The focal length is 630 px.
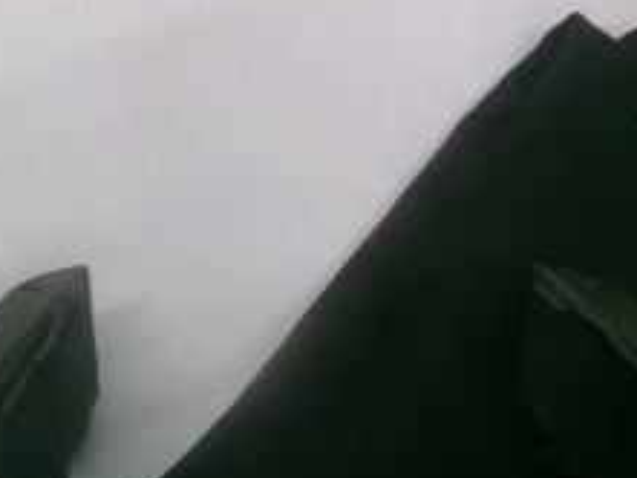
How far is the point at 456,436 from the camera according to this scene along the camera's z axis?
9.0 centimetres

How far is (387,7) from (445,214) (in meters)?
0.061

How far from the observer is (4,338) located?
0.224 ft

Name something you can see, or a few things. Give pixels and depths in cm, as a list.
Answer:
- black garment [448, 286]: 10.1 cm

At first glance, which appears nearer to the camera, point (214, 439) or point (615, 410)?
point (615, 410)

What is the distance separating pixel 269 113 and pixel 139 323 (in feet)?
0.173

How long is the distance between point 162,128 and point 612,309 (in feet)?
0.285

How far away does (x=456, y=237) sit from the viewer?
0.106 metres

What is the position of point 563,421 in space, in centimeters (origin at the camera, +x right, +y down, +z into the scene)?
(3.3, 2.5, 8.8)

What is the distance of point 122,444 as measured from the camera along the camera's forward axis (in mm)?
97

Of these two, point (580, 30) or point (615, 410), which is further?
point (580, 30)

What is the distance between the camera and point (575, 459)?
0.281ft

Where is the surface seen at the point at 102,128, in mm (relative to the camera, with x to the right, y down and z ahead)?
(-44, -23, 124)

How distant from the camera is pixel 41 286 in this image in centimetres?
8.1

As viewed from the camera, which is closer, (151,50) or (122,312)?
(122,312)

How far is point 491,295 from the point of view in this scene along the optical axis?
102 mm

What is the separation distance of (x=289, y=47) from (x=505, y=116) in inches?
1.92

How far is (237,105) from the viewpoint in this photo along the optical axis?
0.433 feet
